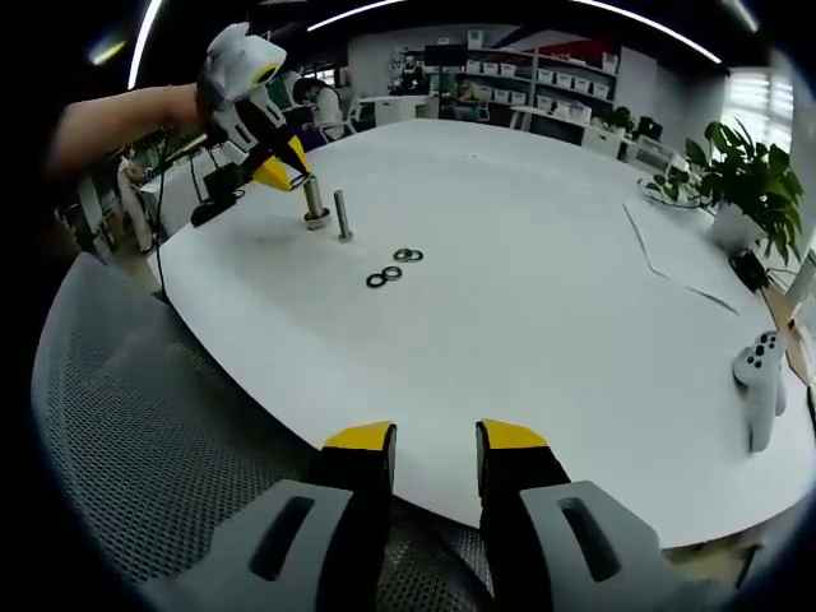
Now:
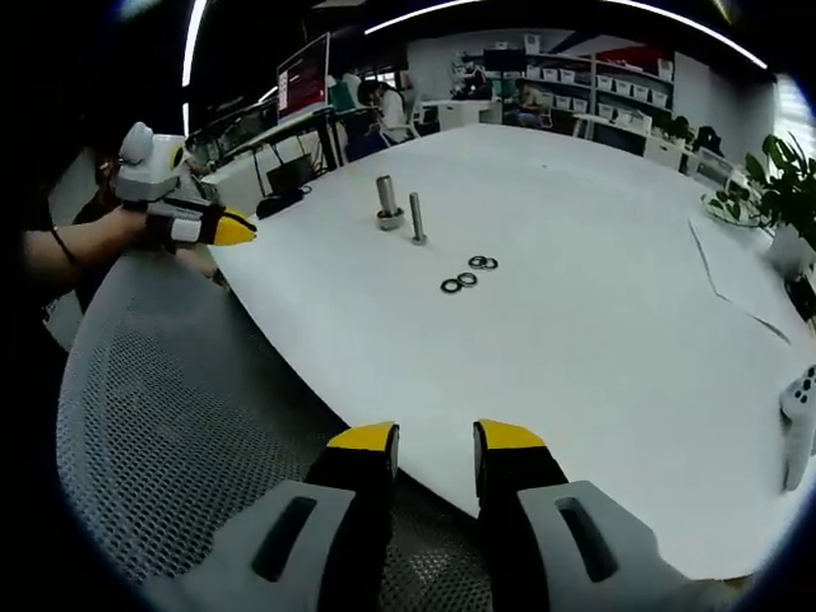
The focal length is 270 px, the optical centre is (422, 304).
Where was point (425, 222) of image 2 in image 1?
[349, 219]
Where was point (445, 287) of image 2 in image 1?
[370, 282]
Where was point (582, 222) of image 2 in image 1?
[511, 210]
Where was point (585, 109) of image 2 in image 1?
[524, 101]
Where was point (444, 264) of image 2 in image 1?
[369, 259]
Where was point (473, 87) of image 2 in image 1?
[415, 82]
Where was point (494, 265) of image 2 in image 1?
[419, 257]
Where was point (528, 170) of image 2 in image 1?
[459, 162]
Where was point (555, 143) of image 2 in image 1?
[490, 135]
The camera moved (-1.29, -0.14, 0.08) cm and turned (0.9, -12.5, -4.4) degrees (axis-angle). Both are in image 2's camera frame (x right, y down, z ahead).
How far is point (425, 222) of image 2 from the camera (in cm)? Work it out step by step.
Match in image 1: (349, 219)
Lens distortion: small
With the camera's turn undone = (349, 219) rotated by (-0.9, 12.5, 4.4) degrees = (416, 223)
Parallax in x = 416 − 425 = -9 px, too small to triangulate
Depth ≈ 33.6 cm
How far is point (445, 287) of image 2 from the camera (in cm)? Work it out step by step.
Match in image 1: (370, 282)
Lens distortion: small
With the camera's turn undone = (370, 282) rotated by (-0.9, 12.5, 4.4) degrees = (431, 285)
Parallax in x = 431 − 445 = -14 px
Pixels from centre = 431 − 422 = 9 px
Depth = (focal length × move right − pixels from centre × move ahead) ÷ parallax = (270 × (-1.29) − 9 × 0.08) ÷ (-14) = (-348.3 − 0.72) ÷ (-14) = -349.02 ÷ (-14) = 24.9 cm
